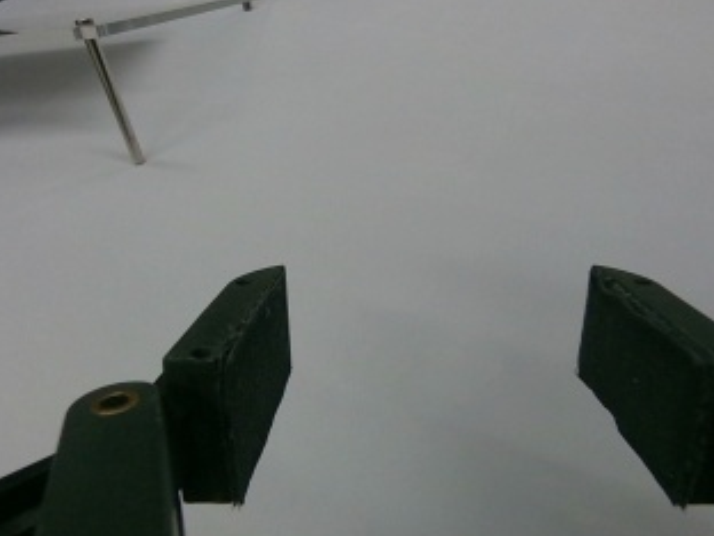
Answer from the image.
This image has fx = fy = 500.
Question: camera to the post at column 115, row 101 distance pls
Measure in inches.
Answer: 10.1 in

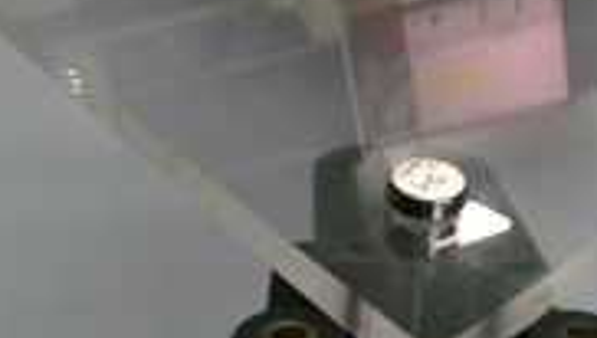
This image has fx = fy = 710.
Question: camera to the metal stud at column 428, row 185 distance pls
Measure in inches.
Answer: 3.3 in

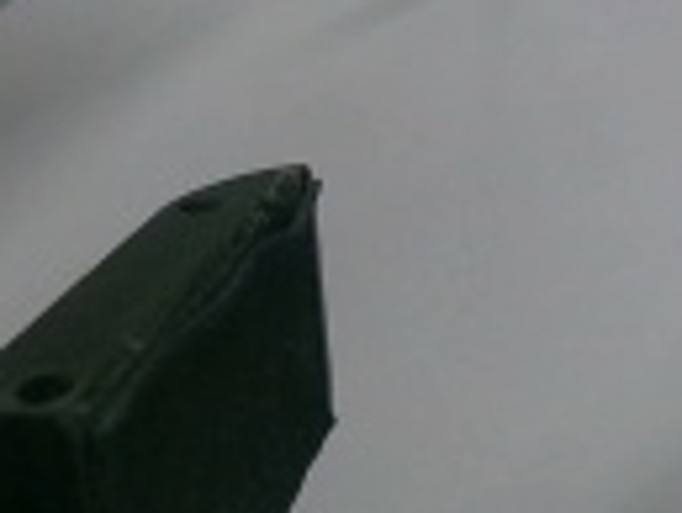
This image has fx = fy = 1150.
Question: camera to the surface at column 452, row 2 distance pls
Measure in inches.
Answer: 8.9 in

